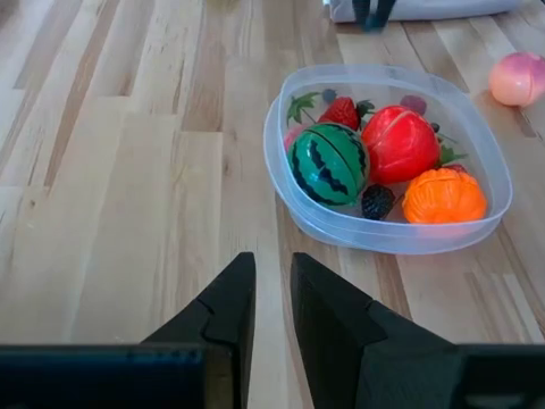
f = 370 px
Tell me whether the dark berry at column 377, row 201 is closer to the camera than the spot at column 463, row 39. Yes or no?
Yes.
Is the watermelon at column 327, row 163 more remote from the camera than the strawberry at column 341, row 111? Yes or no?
No.
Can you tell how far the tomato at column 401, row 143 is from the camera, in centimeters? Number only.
26.2
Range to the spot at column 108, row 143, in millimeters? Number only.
309
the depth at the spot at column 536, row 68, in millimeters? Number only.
370
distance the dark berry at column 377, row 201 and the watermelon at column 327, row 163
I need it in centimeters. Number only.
5.6
